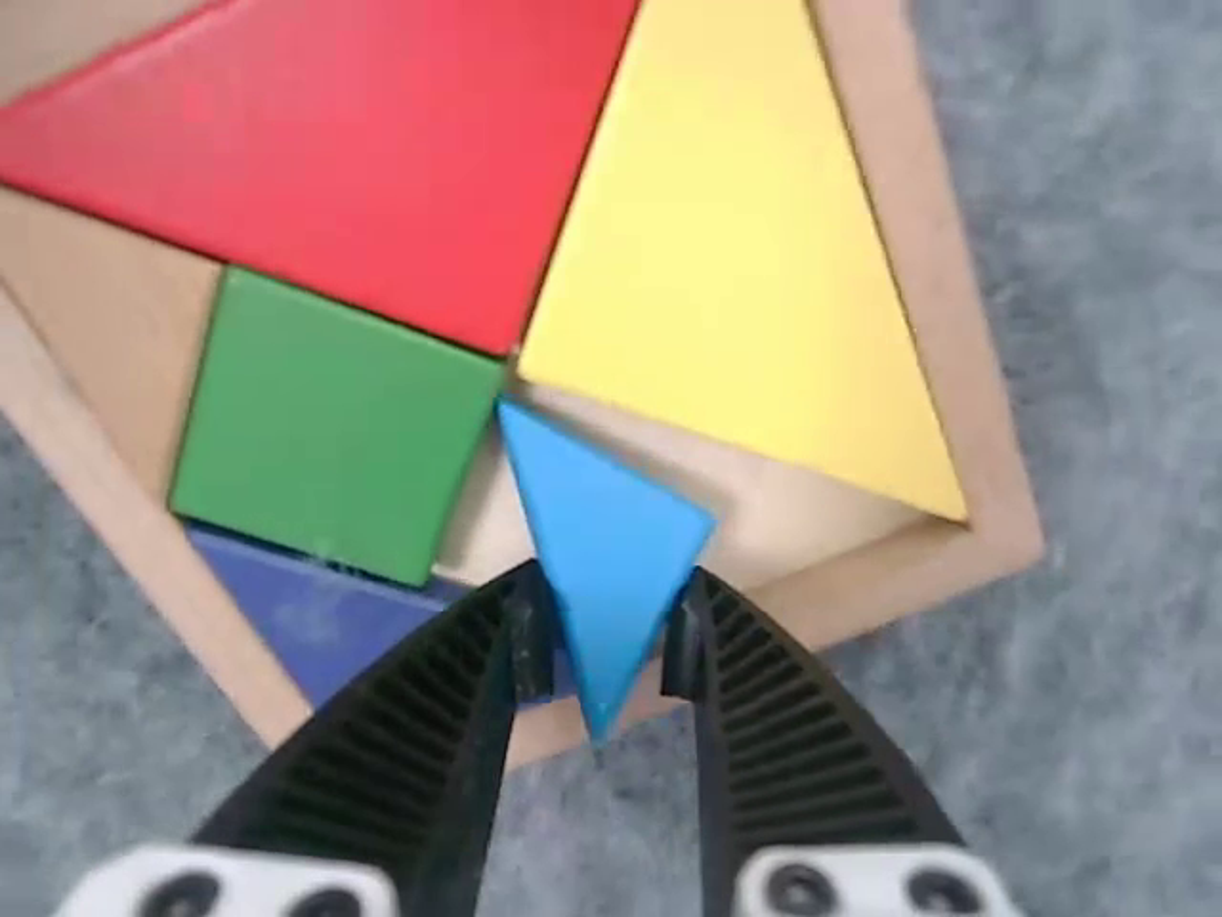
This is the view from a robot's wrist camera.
<question>How wide do my fingers need to spread to hold the green square seen at (335, 430)? In centimeters, please. Reply in plain English.</question>
<answer>Just about 3.6 centimeters.</answer>
<question>Give me the direct distance from the wooden tray seen at (940, 287) to the yellow triangle seen at (745, 268). In centimeters, please. Reply in plain English.</question>
<answer>roughly 2.7 centimeters</answer>
<question>The red triangle seen at (365, 134) is how far from the green square seen at (335, 430)? In centimeters, please. Reply in plain English.</question>
<answer>Estimated: 3.8 centimeters.</answer>
